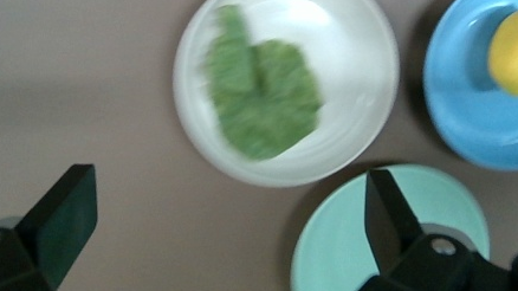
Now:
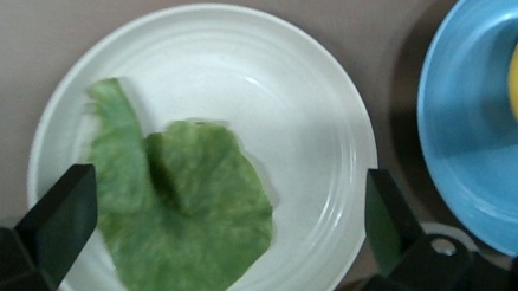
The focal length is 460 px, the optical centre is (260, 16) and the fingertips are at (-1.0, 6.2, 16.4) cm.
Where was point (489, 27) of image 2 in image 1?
[484, 9]
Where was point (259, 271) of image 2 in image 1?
[308, 142]
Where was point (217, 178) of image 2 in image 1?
[290, 79]
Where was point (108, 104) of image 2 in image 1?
[228, 21]
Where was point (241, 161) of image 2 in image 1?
[307, 72]
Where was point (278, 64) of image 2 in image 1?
[339, 12]
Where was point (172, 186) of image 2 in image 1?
[262, 80]
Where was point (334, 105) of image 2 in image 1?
[371, 45]
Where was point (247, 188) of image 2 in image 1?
[308, 90]
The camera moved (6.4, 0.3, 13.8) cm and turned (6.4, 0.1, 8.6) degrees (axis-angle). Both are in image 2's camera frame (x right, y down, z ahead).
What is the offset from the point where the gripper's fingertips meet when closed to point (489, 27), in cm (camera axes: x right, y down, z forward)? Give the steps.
Match in image 1: (484, 9)
Lens distortion: small
Corrected for the turn = (484, 9) rotated by (-6.4, -0.1, -8.6) degrees = (483, 27)
Shift in x = 483 − 489 = -6 px, too small to triangulate
Depth by eye ≈ 30.4 cm
Right of the camera = (x − centre x) × depth / focal length = (489 − 260) × 30.4 / 460 = 15.1 cm
Down from the camera = (y − centre y) × depth / focal length = (27 − 16) × 30.4 / 460 = 0.7 cm
From the fingertips = (right, down, depth) − fingertips = (15.1, 0.7, 30.4) − (-1.0, 6.2, 16.4) = (16.1, -5.5, 14.0) cm
Is that point where the fingertips would close? no
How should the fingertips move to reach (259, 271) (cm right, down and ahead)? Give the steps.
Match in image 1: (308, 142)
Lens distortion: small
Corrected for the turn = (308, 142) rotated by (-6.4, -0.1, -8.6) degrees = (332, 190)
Shift in y = 190 − 271 = -81 px
Pixels from centre = 190 − 16 = 174 px
Depth = (focal length × move down − pixels from centre × move ahead) / shift = (460 × 0.3 − 174 × 13.8) / (-81) = (138 − 2401.2) / (-81) = -2263.2 / (-81) = 27.9 cm
Right of the camera = (x − centre x) × depth / focal length = (259 − 260) × 27.9 / 460 = -0.1 cm
Down from the camera = (y − centre y) × depth / focal length = (271 − 16) × 27.9 / 460 = 15.5 cm
From the fingertips = (right, down, depth) − fingertips = (-0.1, 15.5, 27.9) − (-1.0, 6.2, 16.4) = (0.9, 9.3, 11.5) cm
Is that point where the fingertips would close? no
